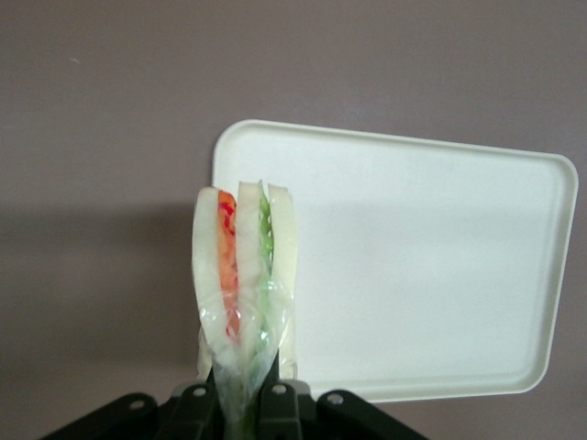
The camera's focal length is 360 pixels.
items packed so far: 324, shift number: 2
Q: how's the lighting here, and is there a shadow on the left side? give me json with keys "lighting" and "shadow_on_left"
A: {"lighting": "dim", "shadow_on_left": true}
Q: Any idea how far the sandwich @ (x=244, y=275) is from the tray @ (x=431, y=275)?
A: 0.282 m
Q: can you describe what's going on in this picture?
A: a black gripper at the bottom is holding a sandwich in clear wrap, with red and green filling showing between white bread. next to it is an off-white tray with nothing else on it, sitting on a plain brownish-grey surface.
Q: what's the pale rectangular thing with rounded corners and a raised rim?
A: it's an off-white tray.
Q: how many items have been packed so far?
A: 324 items have been packed so far.
